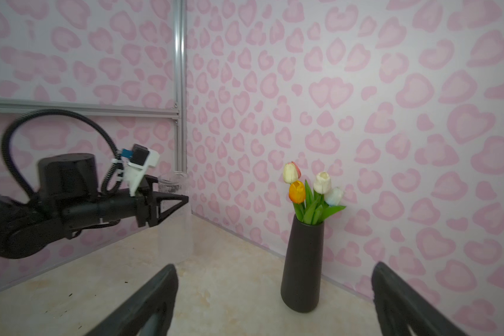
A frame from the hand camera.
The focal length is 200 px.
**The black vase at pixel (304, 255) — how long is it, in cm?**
Maybe 20.5 cm.

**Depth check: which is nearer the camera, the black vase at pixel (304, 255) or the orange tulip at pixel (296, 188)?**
the orange tulip

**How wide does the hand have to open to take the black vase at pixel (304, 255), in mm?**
That'd be about 85 mm.

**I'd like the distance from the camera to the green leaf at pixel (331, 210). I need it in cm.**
Maybe 43.1 cm.

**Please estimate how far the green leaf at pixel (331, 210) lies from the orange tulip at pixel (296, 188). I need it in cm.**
Best guess: 11.3 cm.

